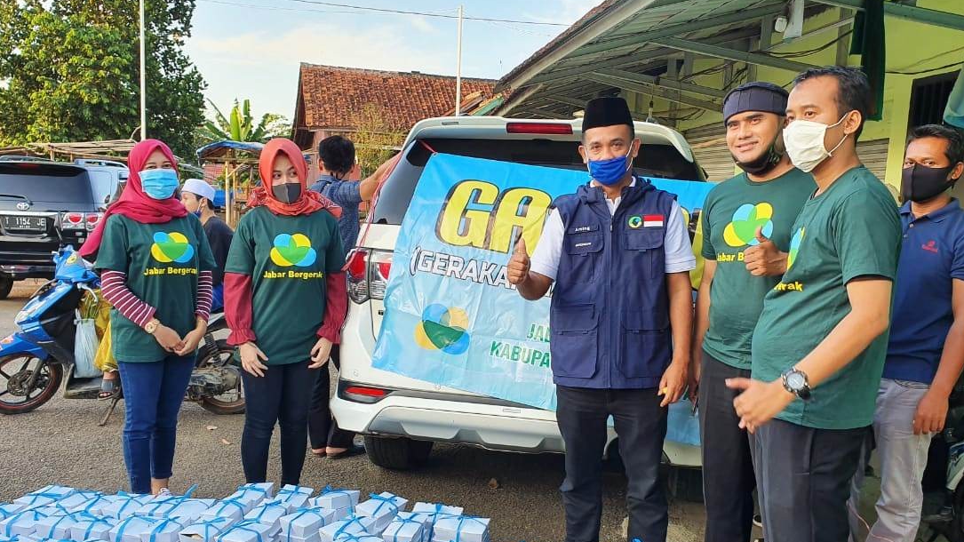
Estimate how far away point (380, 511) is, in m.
3.467
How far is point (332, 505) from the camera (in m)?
3.537
